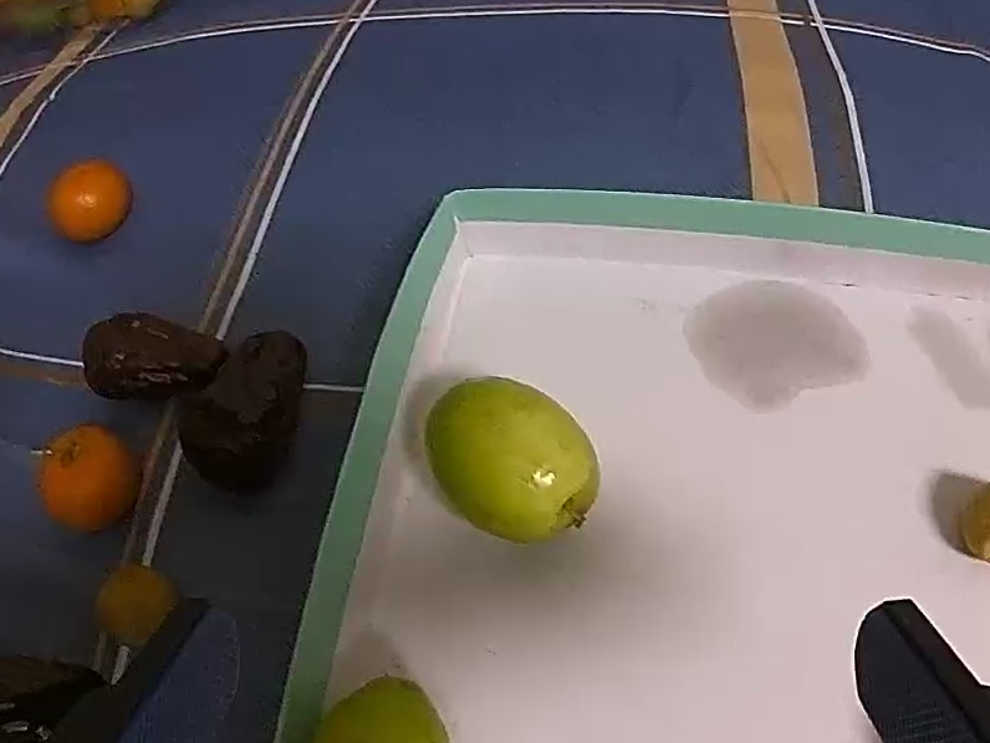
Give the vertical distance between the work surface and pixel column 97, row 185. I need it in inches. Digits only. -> 0.8
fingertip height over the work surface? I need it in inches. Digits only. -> 2.8
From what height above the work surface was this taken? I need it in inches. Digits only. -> 7.9
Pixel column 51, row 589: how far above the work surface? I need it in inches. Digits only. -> 0.0
